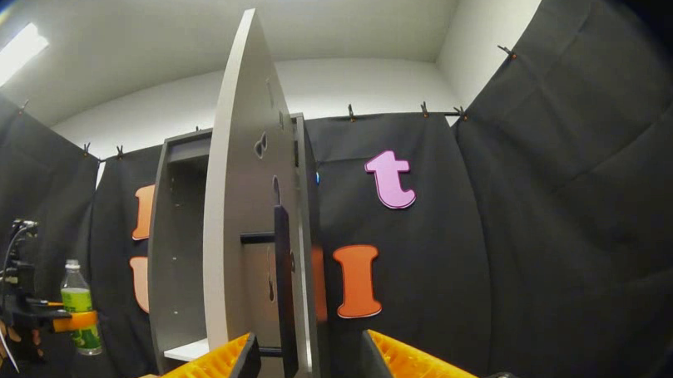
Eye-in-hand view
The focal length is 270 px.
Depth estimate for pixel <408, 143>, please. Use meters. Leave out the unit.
0.821
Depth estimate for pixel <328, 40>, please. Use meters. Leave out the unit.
1.371
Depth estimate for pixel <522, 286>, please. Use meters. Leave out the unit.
0.495
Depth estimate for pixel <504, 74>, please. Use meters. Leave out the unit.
0.580
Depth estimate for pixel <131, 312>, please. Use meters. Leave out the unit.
0.617
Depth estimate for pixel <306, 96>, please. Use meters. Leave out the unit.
1.363
